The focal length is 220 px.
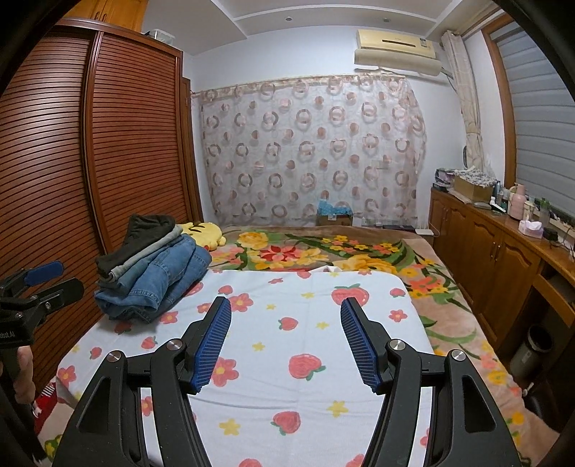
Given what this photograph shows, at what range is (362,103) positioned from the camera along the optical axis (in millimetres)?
1681

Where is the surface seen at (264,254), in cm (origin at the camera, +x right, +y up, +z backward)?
(-8.4, -1.7, -118.4)

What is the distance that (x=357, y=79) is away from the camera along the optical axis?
1.587 meters

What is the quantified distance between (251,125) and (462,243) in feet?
7.023

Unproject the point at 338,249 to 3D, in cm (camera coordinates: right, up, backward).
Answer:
(31.3, 0.8, -121.9)

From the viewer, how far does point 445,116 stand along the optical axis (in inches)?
58.26

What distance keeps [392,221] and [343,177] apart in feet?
2.148

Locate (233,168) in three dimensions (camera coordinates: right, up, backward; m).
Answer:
(-0.497, 0.859, -2.230)

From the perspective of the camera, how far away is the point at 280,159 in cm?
209.5

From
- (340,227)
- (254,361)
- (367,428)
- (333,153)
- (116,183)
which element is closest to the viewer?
(367,428)

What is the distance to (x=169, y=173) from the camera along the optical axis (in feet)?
3.565

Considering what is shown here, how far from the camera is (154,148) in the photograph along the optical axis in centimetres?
93.3

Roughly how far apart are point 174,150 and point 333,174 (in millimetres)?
1455

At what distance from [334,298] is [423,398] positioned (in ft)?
0.959

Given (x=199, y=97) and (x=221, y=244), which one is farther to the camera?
(x=199, y=97)

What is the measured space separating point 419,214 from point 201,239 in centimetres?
198.4

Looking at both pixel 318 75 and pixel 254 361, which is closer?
pixel 254 361

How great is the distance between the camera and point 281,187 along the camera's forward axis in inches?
86.74

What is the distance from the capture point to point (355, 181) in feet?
6.591

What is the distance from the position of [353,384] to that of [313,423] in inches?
3.43

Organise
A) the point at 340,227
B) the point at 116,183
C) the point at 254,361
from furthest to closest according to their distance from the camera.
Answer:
the point at 340,227
the point at 116,183
the point at 254,361

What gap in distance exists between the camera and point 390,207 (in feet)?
6.584

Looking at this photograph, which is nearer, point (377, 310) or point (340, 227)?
point (377, 310)
